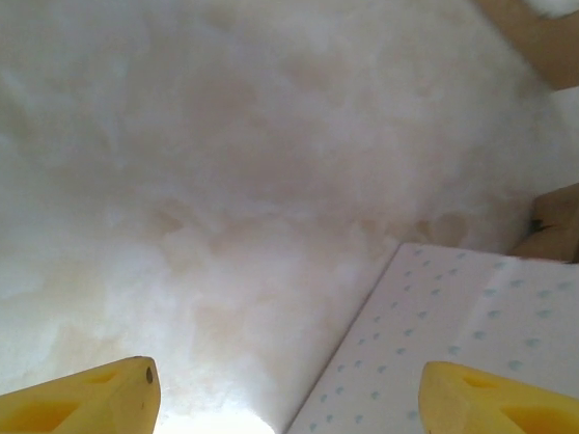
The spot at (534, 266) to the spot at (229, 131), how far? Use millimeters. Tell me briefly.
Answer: Straight line: 123 millimetres.
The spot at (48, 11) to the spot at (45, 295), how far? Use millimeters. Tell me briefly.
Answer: Straight line: 92 millimetres.
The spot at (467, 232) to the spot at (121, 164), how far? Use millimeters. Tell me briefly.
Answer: Straight line: 185 millimetres.
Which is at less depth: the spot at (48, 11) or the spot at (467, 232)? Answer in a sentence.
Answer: The spot at (48, 11) is nearer.
